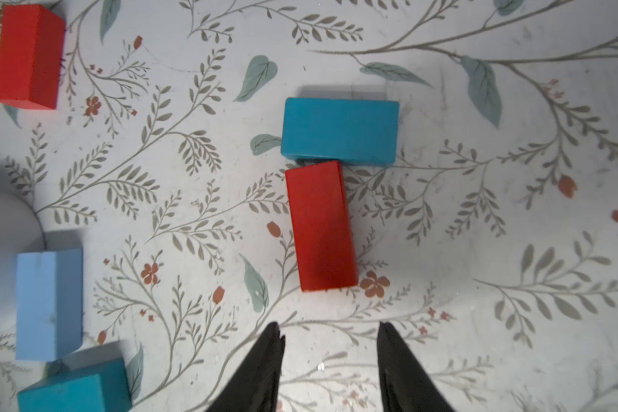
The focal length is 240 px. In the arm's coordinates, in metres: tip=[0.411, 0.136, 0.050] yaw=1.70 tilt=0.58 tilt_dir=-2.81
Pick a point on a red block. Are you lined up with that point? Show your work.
Red block: pixel (324, 245)
Where the gripper would land: (342, 303)
Gap right in the image ≈ -0.008 m
Gap up in the image ≈ 0.031 m
Image right, in the arm's axes = (cos(yaw), sin(yaw)) = (cos(1.70), sin(1.70)) = (-0.129, 0.992)
Image up, in the arm's axes = (-sin(yaw), cos(yaw)) = (-0.992, -0.129)
Move = gap right * image right + gap up * image up = -0.008 * (-0.129, 0.992) + 0.031 * (-0.992, -0.129) = (-0.030, -0.012) m
Goal = tip + move = (0.411, 0.136) + (-0.030, -0.012) = (0.381, 0.124) m
Length of the move = sqrt((-0.030)^2 + (-0.012)^2) = 0.032 m
Lined up (within 0.02 m)? 0.032 >= 0.02, so no
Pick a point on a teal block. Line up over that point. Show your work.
Teal block: pixel (86, 392)
Where the gripper would land: (342, 303)
Gap right in the image ≈ -0.145 m
Gap up in the image ≈ -0.049 m
Image right, in the arm's axes = (cos(yaw), sin(yaw)) = (cos(1.70), sin(1.70)) = (-0.129, 0.992)
Image up, in the arm's axes = (-sin(yaw), cos(yaw)) = (-0.992, -0.129)
Move = gap right * image right + gap up * image up = -0.145 * (-0.129, 0.992) + (-0.049) * (-0.992, -0.129) = (0.067, -0.138) m
Goal = tip + move = (0.411, 0.136) + (0.067, -0.138) = (0.478, -0.002) m
Length of the move = sqrt(0.067^2 + (-0.138)^2) = 0.153 m
Lined up already (within 0.02 m)? 0.153 >= 0.02, so no
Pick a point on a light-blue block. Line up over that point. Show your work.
Light-blue block: pixel (338, 129)
Where the gripper would land: (342, 303)
Gap right in the image ≈ -0.001 m
Gap up in the image ≈ 0.087 m
Image right, in the arm's axes = (cos(yaw), sin(yaw)) = (cos(1.70), sin(1.70)) = (-0.129, 0.992)
Image up, in the arm's axes = (-sin(yaw), cos(yaw)) = (-0.992, -0.129)
Move = gap right * image right + gap up * image up = -0.001 * (-0.129, 0.992) + 0.087 * (-0.992, -0.129) = (-0.086, -0.012) m
Goal = tip + move = (0.411, 0.136) + (-0.086, -0.012) = (0.325, 0.124) m
Length of the move = sqrt((-0.086)^2 + (-0.012)^2) = 0.087 m
Lined up already (within 0.02 m)? 0.087 >= 0.02, so no
